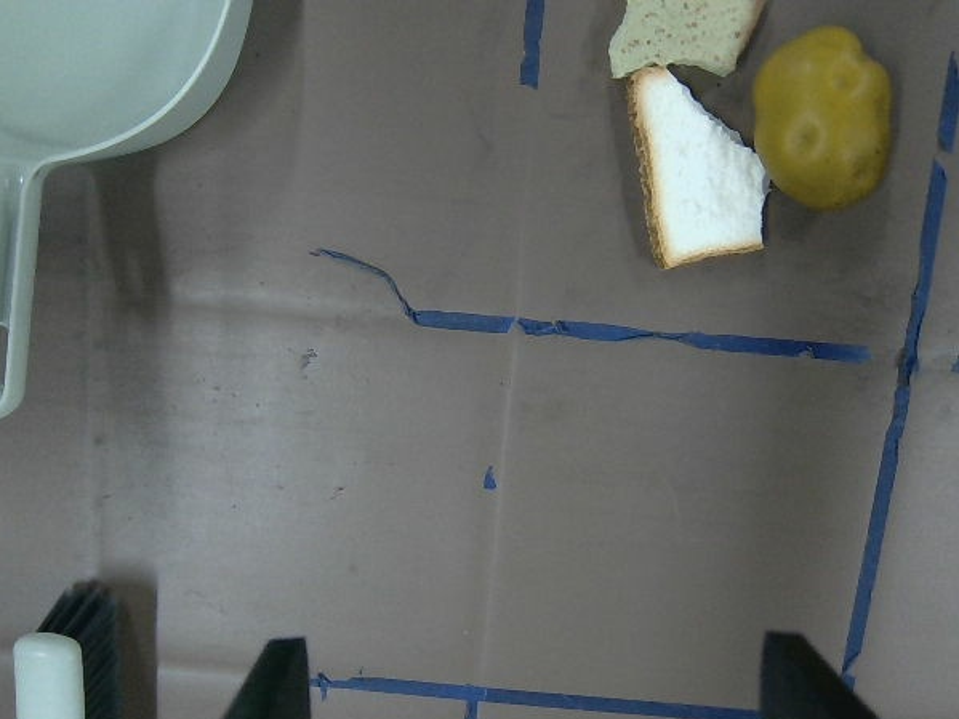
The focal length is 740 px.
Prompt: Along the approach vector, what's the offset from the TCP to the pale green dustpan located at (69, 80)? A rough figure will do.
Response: 11 inches.

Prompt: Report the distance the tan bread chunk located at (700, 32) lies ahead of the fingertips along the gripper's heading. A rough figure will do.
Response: 11 inches.

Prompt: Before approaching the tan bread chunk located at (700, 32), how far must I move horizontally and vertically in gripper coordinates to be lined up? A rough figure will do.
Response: 4 inches right, 9 inches up.

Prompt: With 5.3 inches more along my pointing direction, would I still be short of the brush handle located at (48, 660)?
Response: Yes.

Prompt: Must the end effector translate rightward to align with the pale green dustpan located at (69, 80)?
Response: No.

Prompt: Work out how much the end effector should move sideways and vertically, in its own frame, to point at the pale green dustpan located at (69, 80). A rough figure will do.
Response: 10 inches left, 8 inches up.

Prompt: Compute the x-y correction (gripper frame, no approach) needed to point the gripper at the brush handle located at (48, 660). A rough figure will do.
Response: 10 inches left, 5 inches down.

